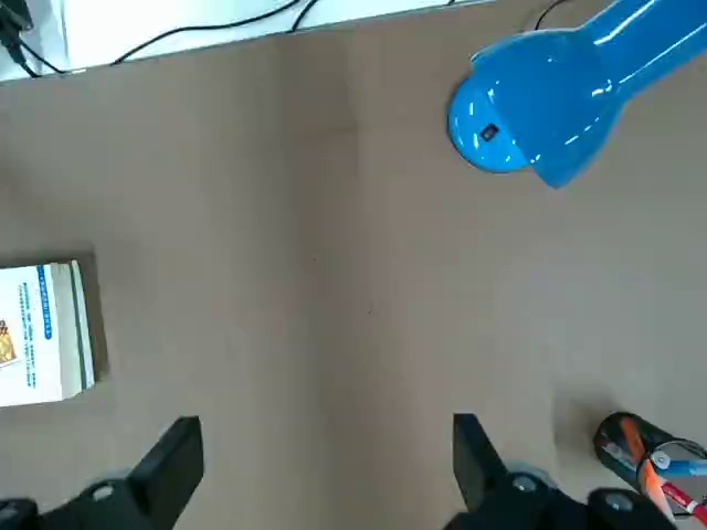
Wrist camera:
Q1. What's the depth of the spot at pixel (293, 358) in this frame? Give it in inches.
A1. 22.6 in.

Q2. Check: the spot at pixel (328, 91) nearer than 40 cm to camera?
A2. No.

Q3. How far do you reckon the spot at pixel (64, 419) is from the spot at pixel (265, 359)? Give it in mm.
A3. 285 mm.

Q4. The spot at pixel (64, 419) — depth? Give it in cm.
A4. 57.4 cm.

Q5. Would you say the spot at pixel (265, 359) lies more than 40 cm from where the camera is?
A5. Yes.

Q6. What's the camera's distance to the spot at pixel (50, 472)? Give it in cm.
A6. 57.5 cm.

